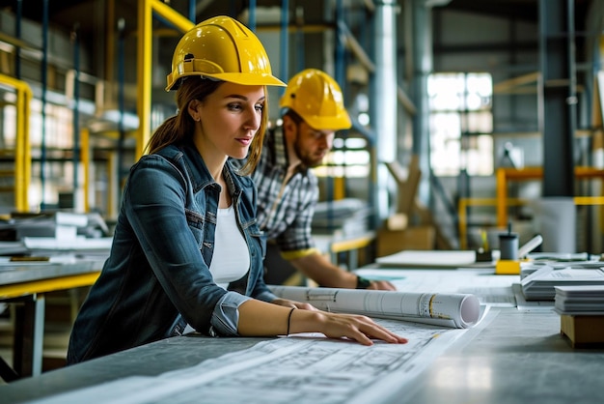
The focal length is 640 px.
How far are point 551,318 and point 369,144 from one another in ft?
19.5

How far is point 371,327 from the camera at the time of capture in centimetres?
120

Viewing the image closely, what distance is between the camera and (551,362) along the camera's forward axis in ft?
3.32

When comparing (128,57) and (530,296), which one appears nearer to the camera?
(530,296)

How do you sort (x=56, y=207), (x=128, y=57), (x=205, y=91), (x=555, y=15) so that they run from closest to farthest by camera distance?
1. (x=205, y=91)
2. (x=56, y=207)
3. (x=555, y=15)
4. (x=128, y=57)

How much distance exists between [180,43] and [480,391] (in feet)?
3.75

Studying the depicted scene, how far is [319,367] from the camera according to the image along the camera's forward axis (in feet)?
3.23

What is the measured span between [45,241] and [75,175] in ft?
8.86

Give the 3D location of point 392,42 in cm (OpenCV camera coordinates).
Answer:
(114, -201, 810)

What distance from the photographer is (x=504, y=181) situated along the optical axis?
6426 millimetres

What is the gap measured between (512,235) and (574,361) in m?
1.66

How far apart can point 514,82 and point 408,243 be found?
165 inches

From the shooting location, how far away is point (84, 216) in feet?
9.86

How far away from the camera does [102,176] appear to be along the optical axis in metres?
12.5

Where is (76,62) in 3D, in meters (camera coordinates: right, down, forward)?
(-2.09, -1.29, 5.97)

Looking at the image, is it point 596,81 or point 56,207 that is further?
point 596,81

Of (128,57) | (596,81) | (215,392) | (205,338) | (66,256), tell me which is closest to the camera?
(215,392)

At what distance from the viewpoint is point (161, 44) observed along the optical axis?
45.4ft

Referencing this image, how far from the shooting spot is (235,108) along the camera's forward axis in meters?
1.55

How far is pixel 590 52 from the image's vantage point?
12.5 m

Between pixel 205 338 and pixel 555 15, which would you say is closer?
pixel 205 338

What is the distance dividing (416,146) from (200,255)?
10.4 metres

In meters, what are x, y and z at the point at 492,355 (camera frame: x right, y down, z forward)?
(0.32, 0.26, 1.08)
